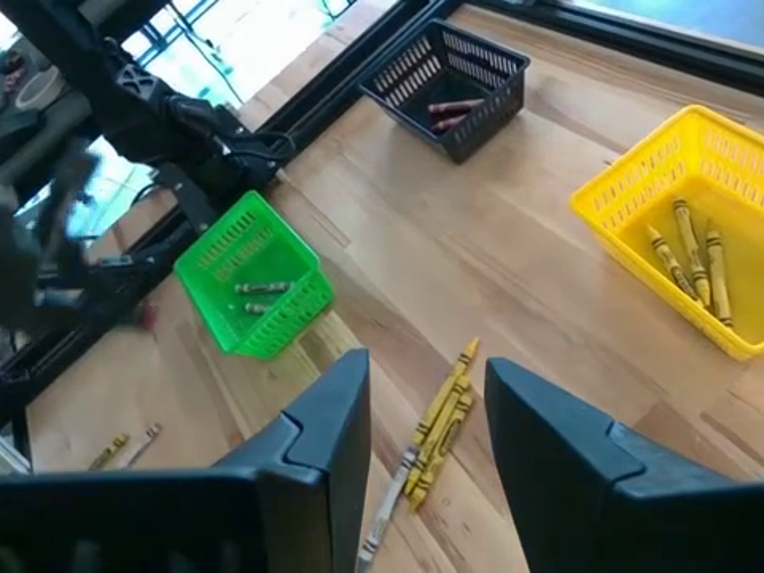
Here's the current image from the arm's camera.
If someone blew on the yellow-gold crayon @ column 712, row 239 from the side facing away from the middle of the photo, which way would it drift in the image, right or left?
Left
Looking at this photo directly, which side of the picture is the yellow-gold crayon @ column 712, row 239 on, left or right?
Right
If this photo were flipped top-to-bottom, on which side would the yellow crayon @ column 680, row 207 appear, left or right?
Right
